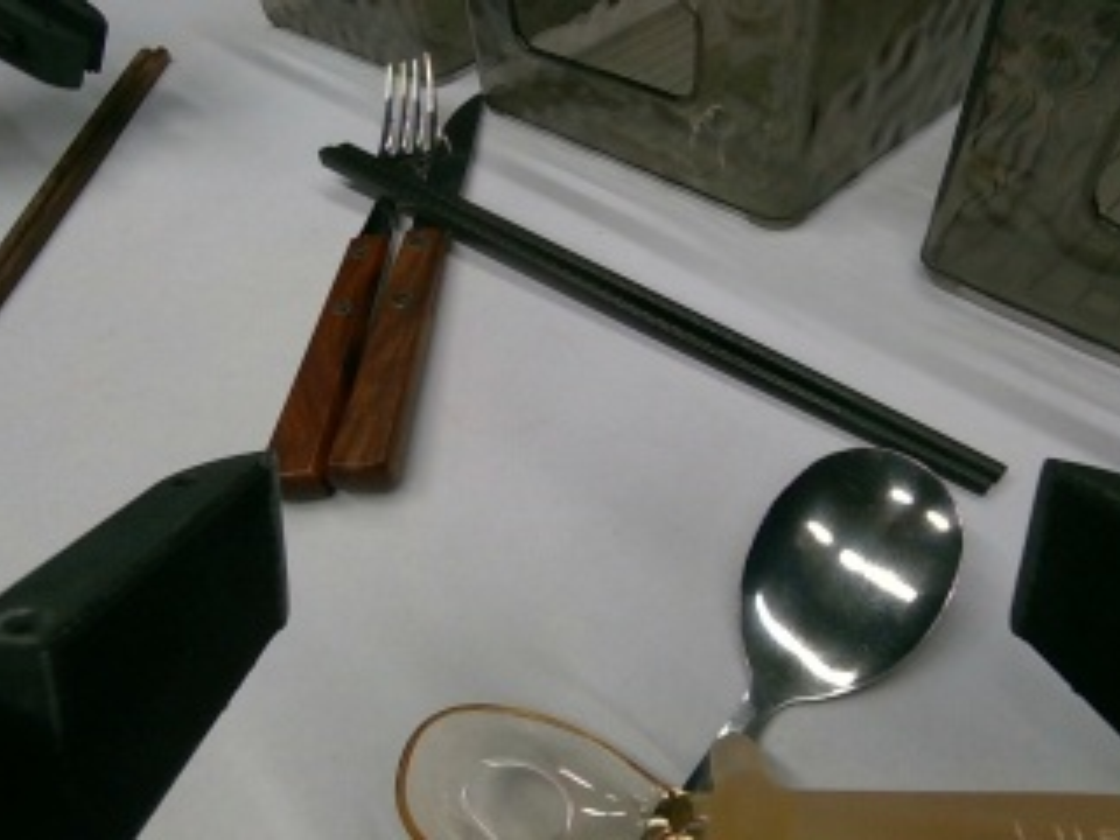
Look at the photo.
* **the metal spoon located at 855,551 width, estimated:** 1.4 in.
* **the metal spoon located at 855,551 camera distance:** 5.6 in.
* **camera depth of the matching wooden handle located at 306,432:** 7.2 in.
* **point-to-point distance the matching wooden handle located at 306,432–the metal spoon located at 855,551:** 4.9 in.
